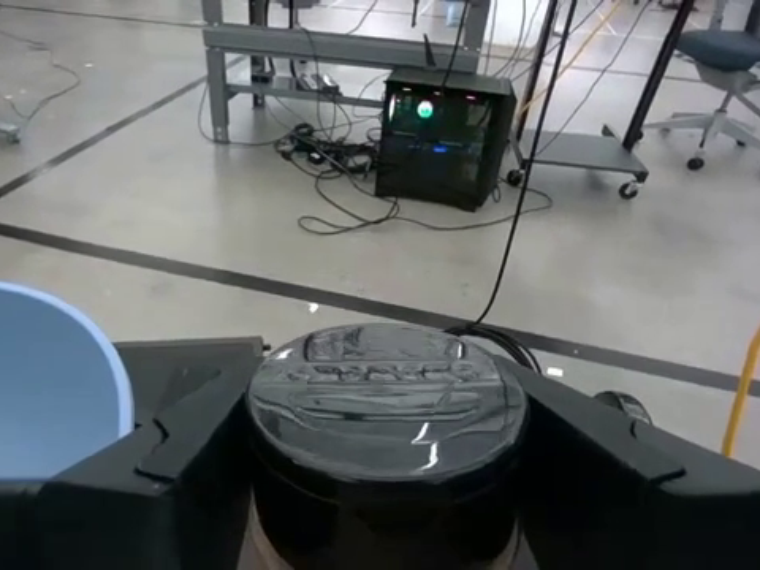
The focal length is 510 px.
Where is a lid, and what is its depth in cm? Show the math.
Location: (385, 401)
Edge pixels: (249, 402), (524, 402)
Size in pixels = 524 - 249 = 275 px
Actual size ≈ 4.4 cm
Depth = focal length * actual size / size in pixels = 510 * 4.4 / 275 = 8.2 cm
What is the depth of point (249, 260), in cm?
179.5
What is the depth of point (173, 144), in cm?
255.1
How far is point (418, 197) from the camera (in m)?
2.170
